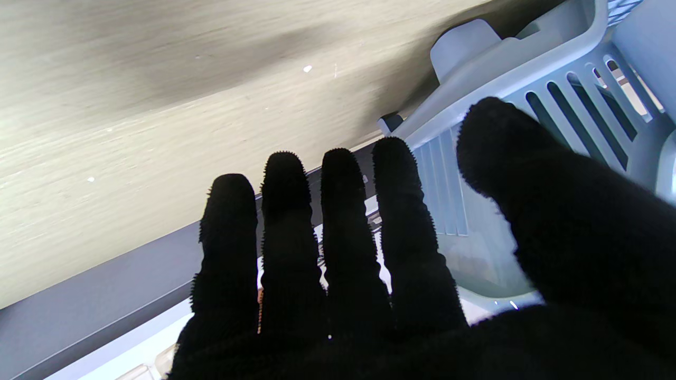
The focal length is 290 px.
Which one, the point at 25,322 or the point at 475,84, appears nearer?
the point at 475,84

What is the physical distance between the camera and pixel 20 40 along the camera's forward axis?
0.08m

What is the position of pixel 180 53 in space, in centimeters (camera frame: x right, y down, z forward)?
(-6.7, -5.6, 11.9)

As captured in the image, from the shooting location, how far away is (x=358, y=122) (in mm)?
365

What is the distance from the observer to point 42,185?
160 mm

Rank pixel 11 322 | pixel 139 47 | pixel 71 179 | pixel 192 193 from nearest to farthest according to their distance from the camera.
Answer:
pixel 139 47 → pixel 71 179 → pixel 192 193 → pixel 11 322

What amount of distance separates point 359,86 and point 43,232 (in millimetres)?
278

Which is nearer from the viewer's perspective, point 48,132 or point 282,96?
point 48,132

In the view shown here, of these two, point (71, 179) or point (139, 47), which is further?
point (71, 179)

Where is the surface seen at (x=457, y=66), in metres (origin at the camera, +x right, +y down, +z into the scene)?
(0.091, -0.095, 0.224)

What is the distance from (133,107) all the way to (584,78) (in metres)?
0.30

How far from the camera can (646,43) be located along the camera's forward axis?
0.661 feet

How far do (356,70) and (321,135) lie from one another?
130 mm

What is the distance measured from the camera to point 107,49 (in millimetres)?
101

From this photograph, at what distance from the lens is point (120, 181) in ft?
0.67

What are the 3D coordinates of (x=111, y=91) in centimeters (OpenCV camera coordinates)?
(-9.7, -4.1, 12.0)

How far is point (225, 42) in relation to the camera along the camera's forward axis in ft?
0.41

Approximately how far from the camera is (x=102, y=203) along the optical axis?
223 mm

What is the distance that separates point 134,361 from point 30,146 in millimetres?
522

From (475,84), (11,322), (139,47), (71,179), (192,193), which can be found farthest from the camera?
(11,322)

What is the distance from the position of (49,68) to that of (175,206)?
0.25 m

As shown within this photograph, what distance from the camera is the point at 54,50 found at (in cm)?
9.2

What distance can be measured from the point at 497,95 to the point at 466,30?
0.204 ft
